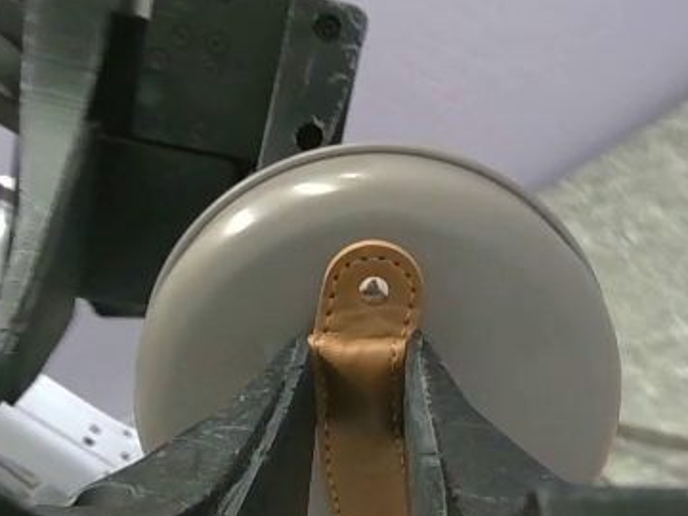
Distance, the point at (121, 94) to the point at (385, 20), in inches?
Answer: Around 23.2 inches, point to point.
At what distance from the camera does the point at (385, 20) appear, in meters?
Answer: The depth is 0.758 meters.
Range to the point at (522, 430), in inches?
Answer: The camera is 5.9 inches from the point at (522, 430).
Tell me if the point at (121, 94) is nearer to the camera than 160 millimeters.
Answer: No.
